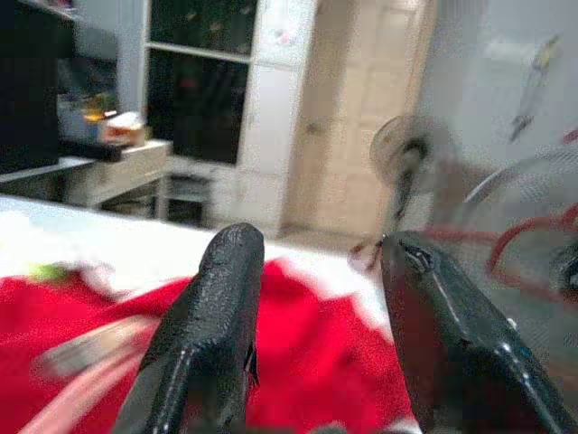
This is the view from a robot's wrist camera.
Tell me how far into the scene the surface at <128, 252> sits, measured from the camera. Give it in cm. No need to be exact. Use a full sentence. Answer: From the lens, the surface at <128, 252> is about 49 centimetres away.
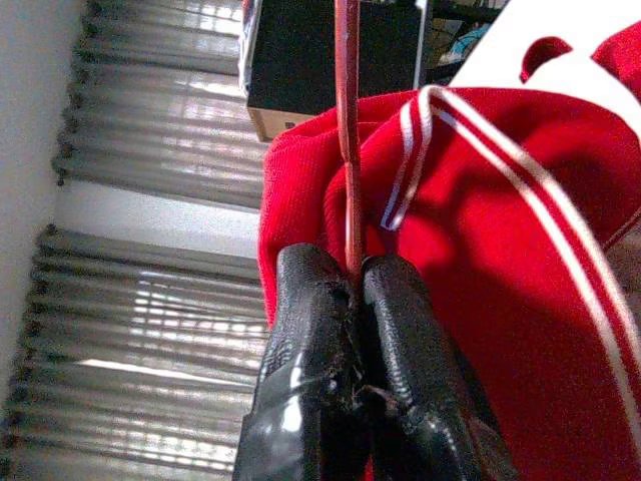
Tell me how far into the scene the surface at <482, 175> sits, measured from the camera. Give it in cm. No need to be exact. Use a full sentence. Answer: From the lens, the surface at <482, 175> is about 12 centimetres away.
